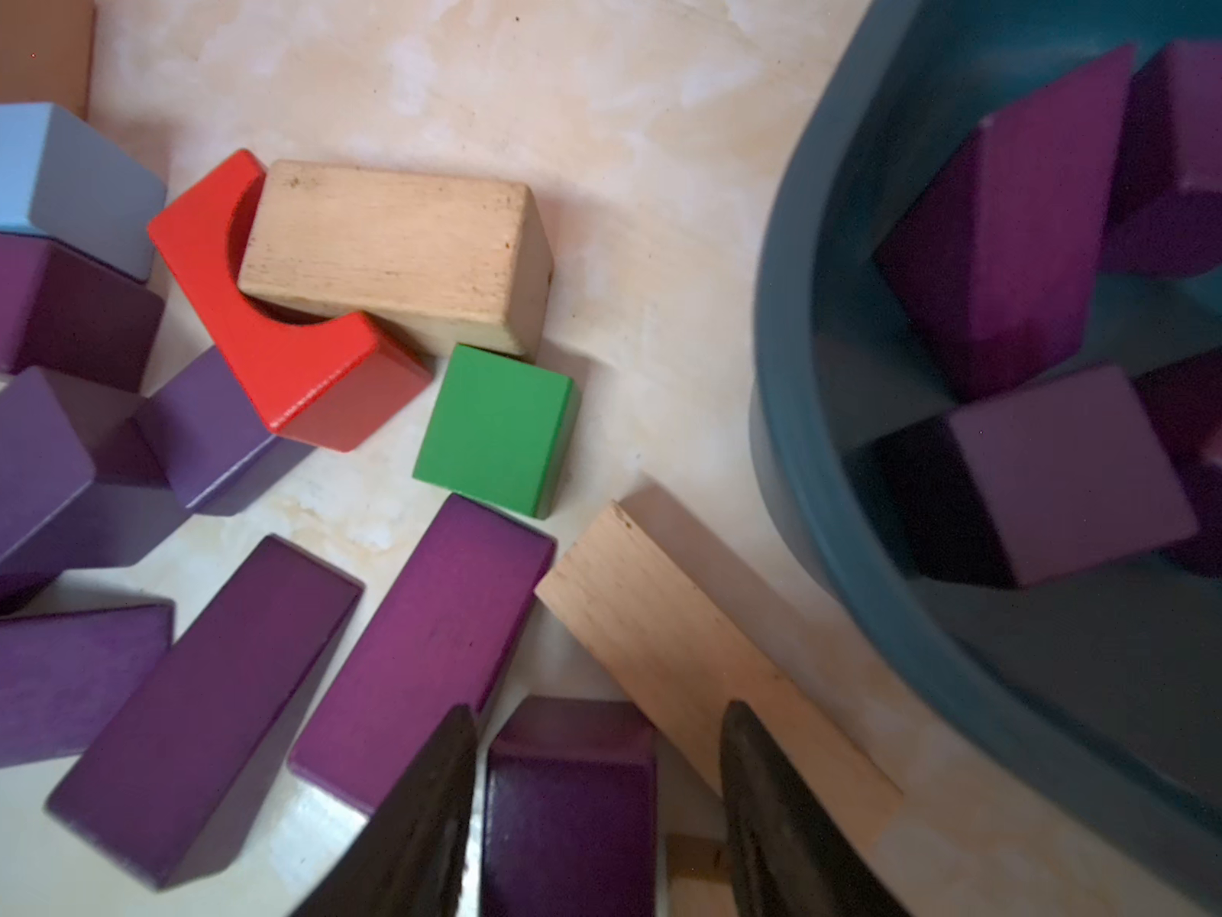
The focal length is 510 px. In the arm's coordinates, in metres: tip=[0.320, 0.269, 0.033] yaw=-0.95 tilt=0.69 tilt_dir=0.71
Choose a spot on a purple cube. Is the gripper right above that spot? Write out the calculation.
Purple cube: at (570, 842)
Spot straight below the gripper: (595, 733)
Error right in the picture ≈ -0.003 m
Error up in the picture ≈ -0.010 m
Picture right, in the arm's axes = (cos(yaw), sin(yaw)) = (cos(-0.95), sin(-0.95)) = (0.582, -0.813)
Picture up, in the arm's axes = (-sin(yaw), cos(yaw)) = (0.813, 0.582)
Move = error right × picture right + error up × picture up = -0.003 × (0.582, -0.813) + (-0.010) × (0.813, 0.582) = (-0.010, -0.003) m
Target = tip + move = (0.320, 0.269) + (-0.010, -0.003) = (0.310, 0.266) m
Length of the move = √((-0.010)² + (-0.003)²) = 0.010 m
Lined up (within 0.02 m)? 0.010 < 0.02, so yes
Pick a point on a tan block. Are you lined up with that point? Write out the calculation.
Tan block: at (428, 253)
Spot straight below the gripper: (595, 733)
Error right in the picture ≈ -0.034 m
Error up in the picture ≈ 0.087 m
Picture right, in the arm's axes = (cos(yaw), sin(yaw)) = (cos(-0.95), sin(-0.95)) = (0.582, -0.813)
Picture up, in the arm's axes = (-sin(yaw), cos(yaw)) = (0.813, 0.582)
Move = error right × picture right + error up × picture up = -0.034 × (0.582, -0.813) + 0.087 × (0.813, 0.582) = (0.051, 0.078) m
Target = tip + move = (0.320, 0.269) + (0.051, 0.078) = (0.371, 0.347) m
Length of the move = √(0.051² + 0.078²) = 0.093 m
Lined up (within 0.02 m)? 0.093 ≥ 0.02, so no
